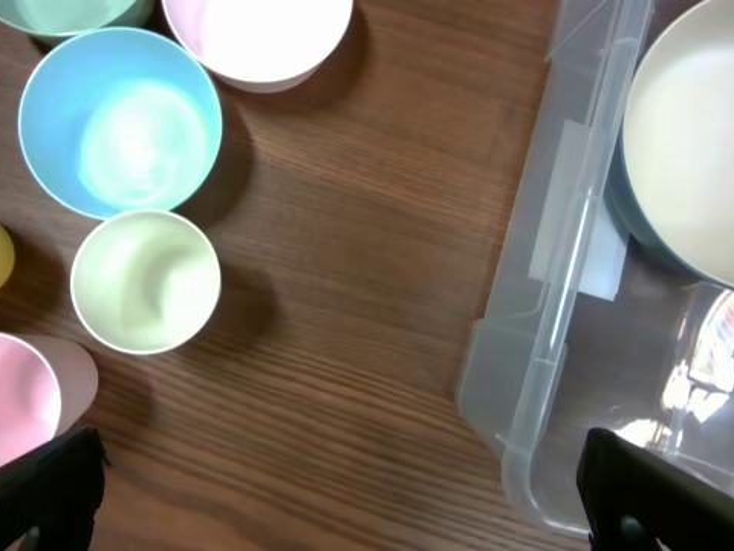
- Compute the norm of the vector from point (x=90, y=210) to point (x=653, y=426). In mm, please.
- 424 mm.
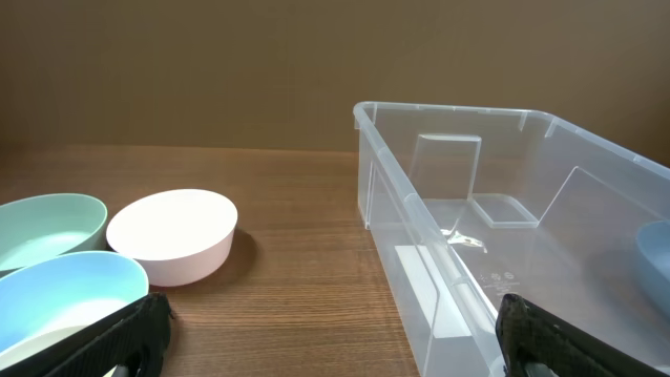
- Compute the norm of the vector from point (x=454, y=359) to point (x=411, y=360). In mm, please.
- 96 mm.
